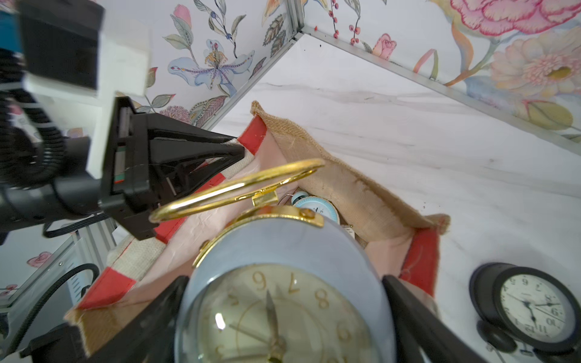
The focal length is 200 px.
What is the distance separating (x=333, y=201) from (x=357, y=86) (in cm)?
29.4

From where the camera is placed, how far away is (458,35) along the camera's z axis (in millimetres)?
354

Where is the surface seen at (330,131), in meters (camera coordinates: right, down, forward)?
(0.099, -0.085, 0.434)

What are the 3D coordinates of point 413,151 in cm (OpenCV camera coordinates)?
(24.2, -4.0, 37.7)

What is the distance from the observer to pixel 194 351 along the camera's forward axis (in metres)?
0.07

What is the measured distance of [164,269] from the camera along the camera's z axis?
0.708 ft

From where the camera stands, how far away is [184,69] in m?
0.48

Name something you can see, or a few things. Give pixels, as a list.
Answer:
- grey-blue alarm clock (283,251)
- black clock (531,308)

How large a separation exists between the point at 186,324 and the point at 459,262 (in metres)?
0.39

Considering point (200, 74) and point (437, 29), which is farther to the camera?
point (200, 74)

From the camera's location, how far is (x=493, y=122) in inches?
14.25

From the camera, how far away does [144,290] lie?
207mm

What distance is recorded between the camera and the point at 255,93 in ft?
1.72

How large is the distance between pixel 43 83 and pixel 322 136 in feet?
1.30

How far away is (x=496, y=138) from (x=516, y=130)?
3.3cm

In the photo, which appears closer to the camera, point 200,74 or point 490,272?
point 490,272

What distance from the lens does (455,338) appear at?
0.06m

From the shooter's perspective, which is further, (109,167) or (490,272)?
(490,272)
